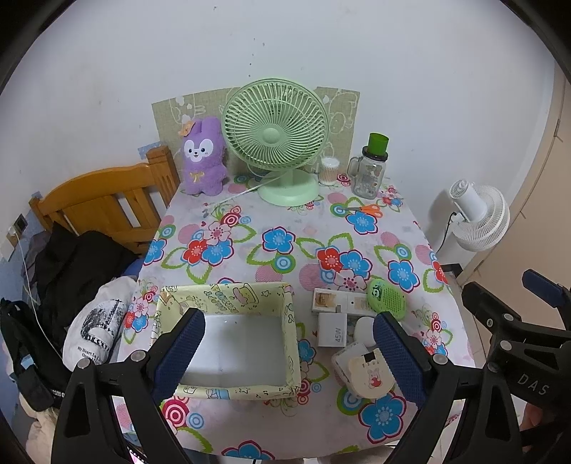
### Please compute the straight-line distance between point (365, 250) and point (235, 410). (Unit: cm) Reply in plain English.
The distance separating point (365, 250) and point (235, 410) is roughly 41.4 cm.

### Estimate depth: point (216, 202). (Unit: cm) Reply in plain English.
The estimated depth of point (216, 202) from the camera is 58.3 cm.

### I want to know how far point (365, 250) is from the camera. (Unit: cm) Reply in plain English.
The picture puts point (365, 250) at a depth of 47.5 cm.

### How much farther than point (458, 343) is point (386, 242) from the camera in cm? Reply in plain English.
Relative to the camera, point (386, 242) is deeper than point (458, 343) by 17.3 cm.

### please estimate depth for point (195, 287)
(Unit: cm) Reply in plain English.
Looking through the camera, point (195, 287) is about 30.1 cm away.

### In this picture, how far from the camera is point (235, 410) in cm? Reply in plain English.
The camera sees point (235, 410) at a depth of 26.4 cm.

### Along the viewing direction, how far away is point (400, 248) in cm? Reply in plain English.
The picture puts point (400, 248) at a depth of 48.2 cm.

